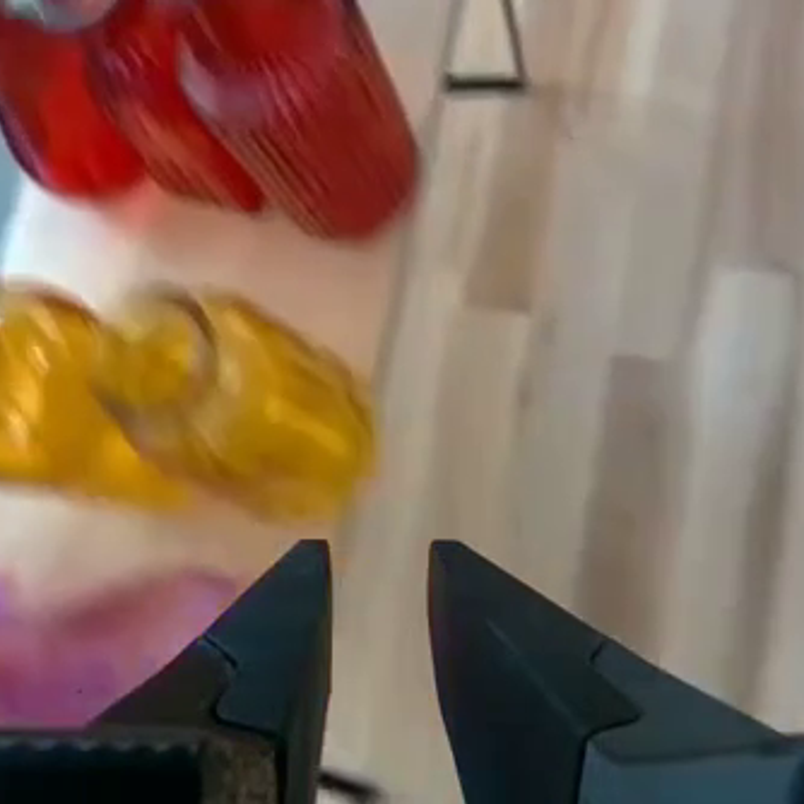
In the hand cam, gripper up or down to aim squarely at the red vase located at (290, 85)?
Answer:
up
How far from the camera would you say the red vase located at (290, 85) is? (Unit: m) Digits only.
Answer:
0.227
how much left or right till im lined up with the red vase located at (290, 85)
(Unit: m) Digits only. Count right as positive.
Answer:
-0.019
